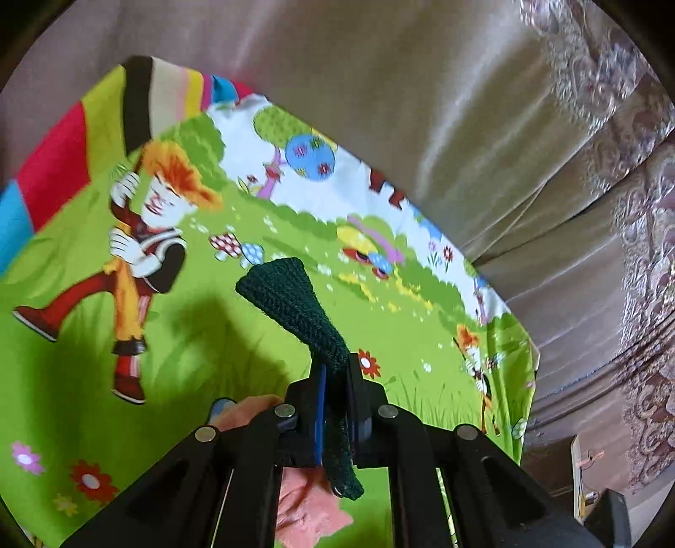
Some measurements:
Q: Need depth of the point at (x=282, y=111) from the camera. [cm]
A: The depth is 37.2 centimeters.
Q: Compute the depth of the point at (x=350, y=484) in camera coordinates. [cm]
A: Maybe 11.4 centimeters.
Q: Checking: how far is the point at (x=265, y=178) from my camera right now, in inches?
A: The camera is 14.1 inches from the point at (x=265, y=178).
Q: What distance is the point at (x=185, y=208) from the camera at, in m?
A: About 0.238 meters.
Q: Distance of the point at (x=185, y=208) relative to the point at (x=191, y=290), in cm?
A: It's about 10.2 centimeters.
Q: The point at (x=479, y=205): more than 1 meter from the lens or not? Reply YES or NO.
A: NO
